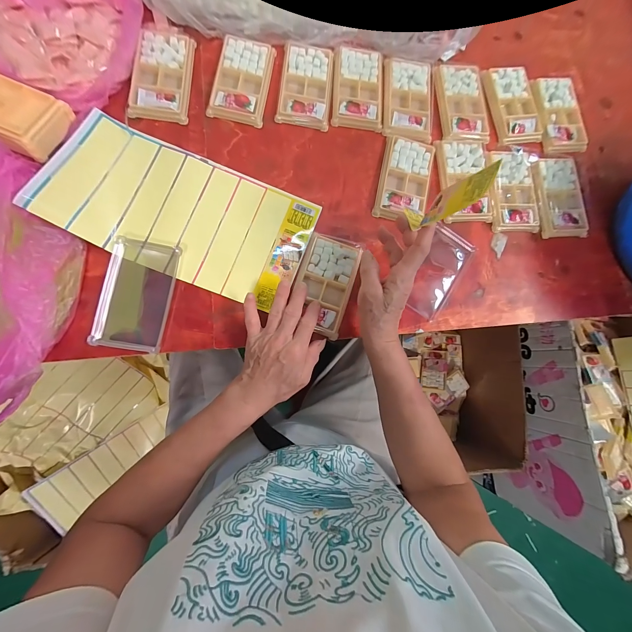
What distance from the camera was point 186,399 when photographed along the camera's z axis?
51.3 centimetres

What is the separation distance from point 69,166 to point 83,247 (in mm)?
105

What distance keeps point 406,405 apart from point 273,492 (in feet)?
0.56

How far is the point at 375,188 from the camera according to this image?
43.6 centimetres

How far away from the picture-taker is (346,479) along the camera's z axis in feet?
1.05

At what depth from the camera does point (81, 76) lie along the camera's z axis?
0.40 meters

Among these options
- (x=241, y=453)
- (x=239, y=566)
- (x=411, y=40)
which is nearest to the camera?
(x=239, y=566)

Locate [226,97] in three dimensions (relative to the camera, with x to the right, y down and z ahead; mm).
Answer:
(-132, -321, 418)

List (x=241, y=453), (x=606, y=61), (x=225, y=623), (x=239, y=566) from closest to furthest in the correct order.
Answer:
(x=225, y=623), (x=239, y=566), (x=241, y=453), (x=606, y=61)

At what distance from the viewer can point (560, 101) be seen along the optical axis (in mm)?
488

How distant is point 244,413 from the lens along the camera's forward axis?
0.33 meters

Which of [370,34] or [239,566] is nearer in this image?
[239,566]

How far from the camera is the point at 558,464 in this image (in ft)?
2.02

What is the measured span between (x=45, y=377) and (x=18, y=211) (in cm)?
52.1

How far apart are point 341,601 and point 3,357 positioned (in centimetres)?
39.9

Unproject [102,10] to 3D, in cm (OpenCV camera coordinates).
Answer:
(-30.1, -43.1, 40.1)

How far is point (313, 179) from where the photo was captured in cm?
42.9

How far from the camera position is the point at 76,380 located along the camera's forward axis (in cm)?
68.5

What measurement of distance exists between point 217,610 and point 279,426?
0.810 feet

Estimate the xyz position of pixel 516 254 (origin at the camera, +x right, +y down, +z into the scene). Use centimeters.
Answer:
(32.1, -9.9, 45.6)

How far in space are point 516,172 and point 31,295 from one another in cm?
69.2

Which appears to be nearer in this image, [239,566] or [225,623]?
[225,623]
